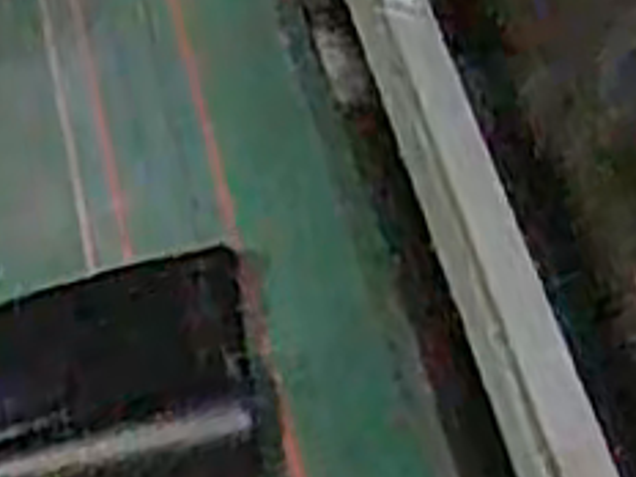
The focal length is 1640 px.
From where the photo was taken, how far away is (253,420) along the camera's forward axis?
617 mm

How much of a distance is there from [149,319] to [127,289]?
14 mm

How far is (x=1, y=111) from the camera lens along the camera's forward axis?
28.62 inches

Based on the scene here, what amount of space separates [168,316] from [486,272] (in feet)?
0.45

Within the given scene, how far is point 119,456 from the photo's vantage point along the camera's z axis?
1.983 ft

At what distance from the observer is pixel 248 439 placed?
24.32 inches

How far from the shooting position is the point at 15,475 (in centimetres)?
59.2

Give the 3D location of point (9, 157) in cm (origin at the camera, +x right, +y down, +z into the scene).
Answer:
(-14.1, -3.7, 74.4)

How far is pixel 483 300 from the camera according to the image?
67.7cm

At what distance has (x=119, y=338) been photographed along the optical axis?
0.61 meters

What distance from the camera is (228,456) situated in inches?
24.35

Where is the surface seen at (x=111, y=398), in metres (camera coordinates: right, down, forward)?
(-0.076, 0.059, 0.599)

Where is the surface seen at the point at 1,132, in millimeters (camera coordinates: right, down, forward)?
(-143, -48, 735)

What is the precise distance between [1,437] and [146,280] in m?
0.08

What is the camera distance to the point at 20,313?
0.61 meters
